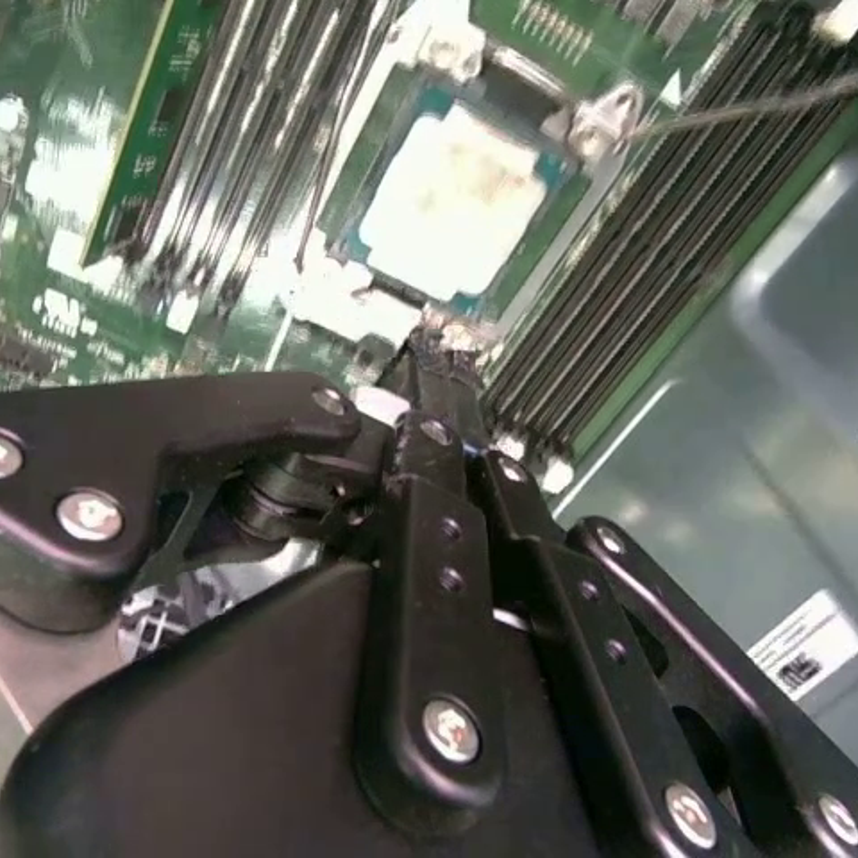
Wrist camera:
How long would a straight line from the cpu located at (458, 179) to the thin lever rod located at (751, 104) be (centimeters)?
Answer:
8.2 cm
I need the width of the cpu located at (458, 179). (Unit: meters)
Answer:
0.043 m
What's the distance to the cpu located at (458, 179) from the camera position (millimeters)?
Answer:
198 mm
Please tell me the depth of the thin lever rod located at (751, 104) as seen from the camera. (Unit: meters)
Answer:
0.192 m
